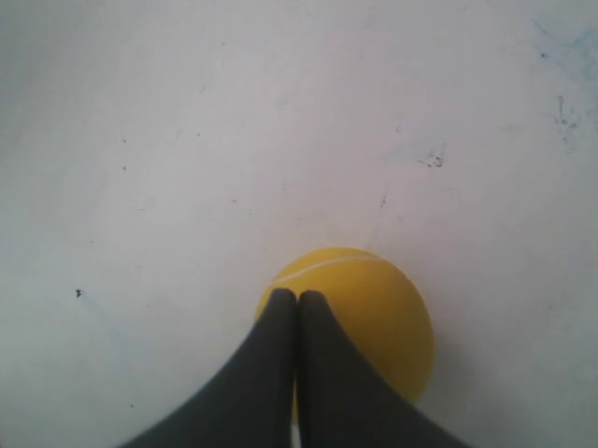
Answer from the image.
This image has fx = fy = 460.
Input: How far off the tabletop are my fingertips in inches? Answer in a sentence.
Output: I'd estimate 2.7 inches.
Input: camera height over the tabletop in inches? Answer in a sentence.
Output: The camera is at 7.4 inches.
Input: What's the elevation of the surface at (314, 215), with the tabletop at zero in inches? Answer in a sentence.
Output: Its height is 0.0 inches.
